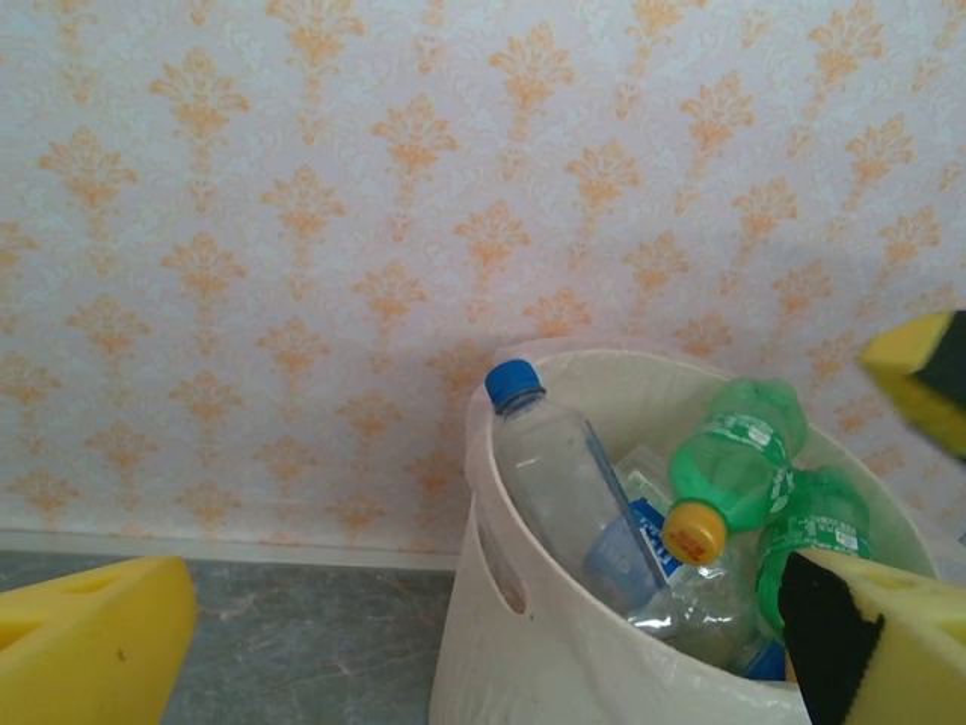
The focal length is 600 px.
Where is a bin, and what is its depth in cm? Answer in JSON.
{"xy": [538, 656], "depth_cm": 29.1}
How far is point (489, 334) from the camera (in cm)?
51.3
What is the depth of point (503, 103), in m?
0.41
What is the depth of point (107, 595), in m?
0.08
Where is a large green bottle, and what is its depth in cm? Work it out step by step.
Location: (726, 472)
Edges: (681, 445), (774, 491)
Apparent size = √((774 − 681)² + (491 − 445)²) = 104 px
Actual size ≈ 5.5 cm
Depth = focal length × actual size ÷ apparent size = 600 × 5.5 ÷ 104 = 31.7 cm
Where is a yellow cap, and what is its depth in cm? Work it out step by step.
Location: (696, 532)
Edges: (682, 562), (706, 506)
Apparent size = √((706 − 682)² + (562 − 506)²) = 61 px
Actual size ≈ 3.2 cm
Depth = focal length × actual size ÷ apparent size = 600 × 3.2 ÷ 61 = 31.5 cm
